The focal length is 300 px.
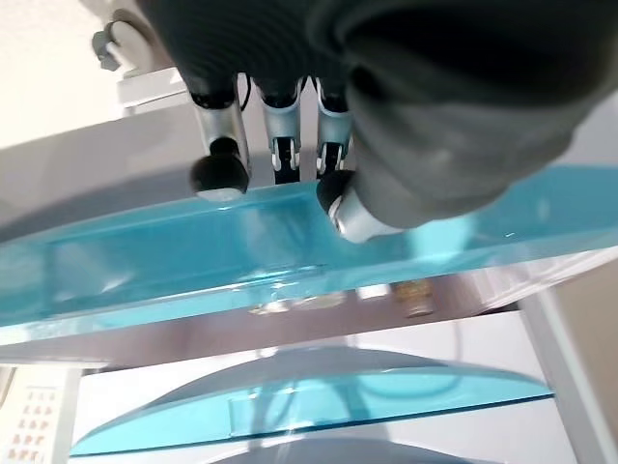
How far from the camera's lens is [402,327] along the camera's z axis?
25.2 centimetres

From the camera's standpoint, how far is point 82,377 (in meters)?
0.28

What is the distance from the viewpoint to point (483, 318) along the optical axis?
248 millimetres

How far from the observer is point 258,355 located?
10.10 inches

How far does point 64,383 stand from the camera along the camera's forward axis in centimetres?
28.3

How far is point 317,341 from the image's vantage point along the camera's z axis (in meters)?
0.25

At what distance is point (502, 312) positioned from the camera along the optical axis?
250 millimetres

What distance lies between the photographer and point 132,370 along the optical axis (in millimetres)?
271
